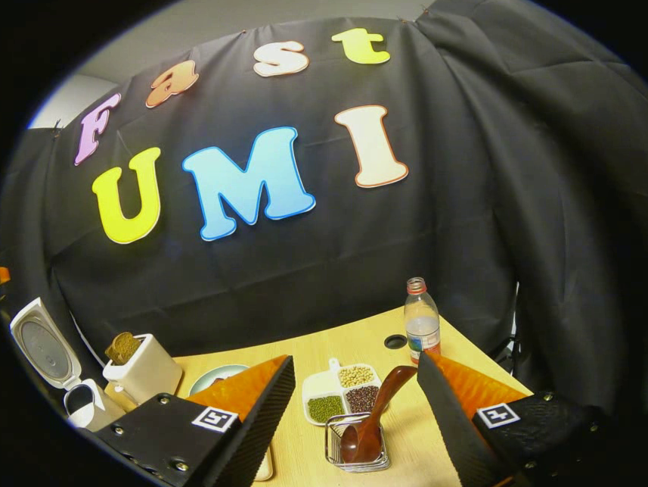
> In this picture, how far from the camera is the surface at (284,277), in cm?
It's about 69.3 cm away.
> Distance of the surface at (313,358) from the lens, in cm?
Looks like 50.1 cm.
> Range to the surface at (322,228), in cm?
Close to 68.9 cm.
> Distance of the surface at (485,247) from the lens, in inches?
Around 24.9 in.
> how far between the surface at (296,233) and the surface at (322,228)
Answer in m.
Somewhere around 0.074 m.
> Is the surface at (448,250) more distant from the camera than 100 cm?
No.
